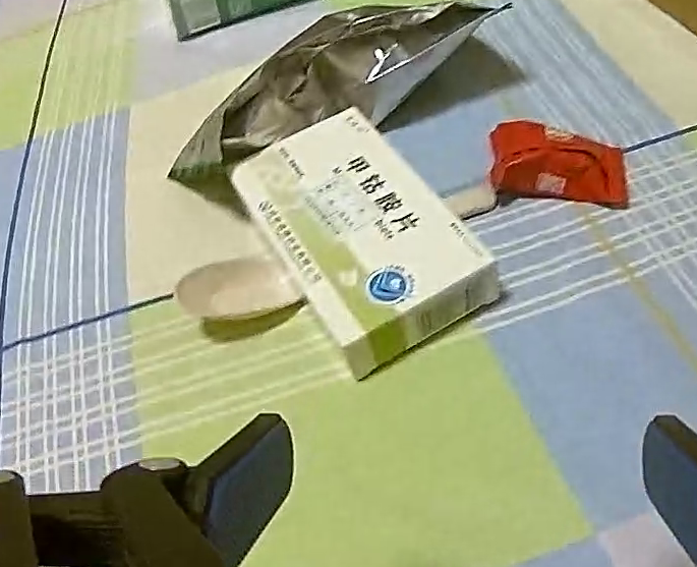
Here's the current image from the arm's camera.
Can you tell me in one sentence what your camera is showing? A white and green box with Chinese writing lies on top of a spoon on a checked cloth, with a silver foil pouch and a small red packet nearby.
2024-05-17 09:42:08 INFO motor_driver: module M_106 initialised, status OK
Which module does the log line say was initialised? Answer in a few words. Module M_106
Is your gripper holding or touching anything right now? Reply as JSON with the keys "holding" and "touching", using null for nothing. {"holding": null, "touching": null}
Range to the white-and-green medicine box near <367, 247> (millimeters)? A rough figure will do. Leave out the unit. 311
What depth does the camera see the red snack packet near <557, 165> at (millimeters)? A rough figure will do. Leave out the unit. 342
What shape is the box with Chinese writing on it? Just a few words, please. A flat rectangular box
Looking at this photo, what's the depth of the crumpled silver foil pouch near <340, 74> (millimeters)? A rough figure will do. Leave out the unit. 383
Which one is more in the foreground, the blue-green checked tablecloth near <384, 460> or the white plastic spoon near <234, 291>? blue-green checked tablecloth
